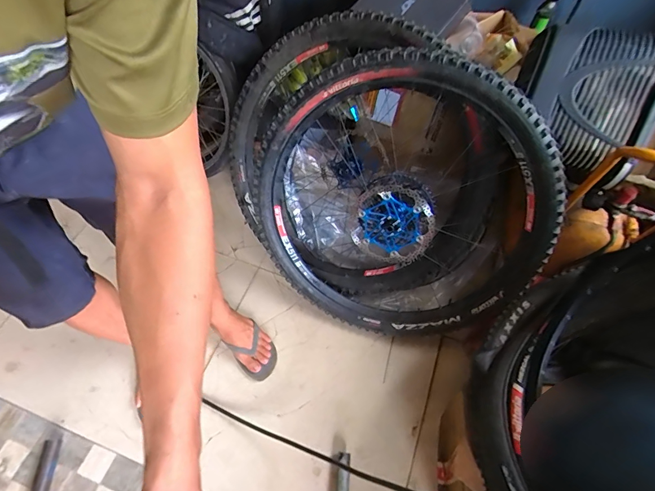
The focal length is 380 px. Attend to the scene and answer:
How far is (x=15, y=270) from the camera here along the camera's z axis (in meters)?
0.51

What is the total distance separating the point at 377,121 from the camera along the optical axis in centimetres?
106.7

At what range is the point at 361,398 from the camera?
103.1cm

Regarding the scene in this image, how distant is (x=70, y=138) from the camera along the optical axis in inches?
19.10

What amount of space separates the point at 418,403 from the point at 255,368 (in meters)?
0.45

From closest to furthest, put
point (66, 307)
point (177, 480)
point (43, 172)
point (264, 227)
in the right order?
point (177, 480), point (43, 172), point (66, 307), point (264, 227)

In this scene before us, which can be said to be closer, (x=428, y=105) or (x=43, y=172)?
(x=43, y=172)

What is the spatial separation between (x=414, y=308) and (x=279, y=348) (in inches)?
15.83

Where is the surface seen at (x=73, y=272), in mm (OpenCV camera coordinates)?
(-438, 47, 659)

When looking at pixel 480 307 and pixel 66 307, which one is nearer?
pixel 66 307

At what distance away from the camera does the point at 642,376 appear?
770mm

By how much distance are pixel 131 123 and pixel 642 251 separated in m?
0.90

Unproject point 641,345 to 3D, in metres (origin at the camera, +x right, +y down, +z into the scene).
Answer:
(0.638, 0.204, 0.778)

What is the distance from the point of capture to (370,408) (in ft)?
3.34

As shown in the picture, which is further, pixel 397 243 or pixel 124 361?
pixel 124 361

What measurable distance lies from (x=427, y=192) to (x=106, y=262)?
3.416ft

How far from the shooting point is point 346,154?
105.2 cm

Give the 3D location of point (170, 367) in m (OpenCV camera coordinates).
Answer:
(-0.125, 0.097, 0.303)

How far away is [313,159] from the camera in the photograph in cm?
112.6

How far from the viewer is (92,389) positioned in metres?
1.01

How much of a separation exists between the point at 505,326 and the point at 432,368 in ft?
0.84

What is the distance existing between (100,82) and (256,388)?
3.041 ft

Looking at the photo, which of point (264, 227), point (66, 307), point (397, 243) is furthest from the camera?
point (264, 227)
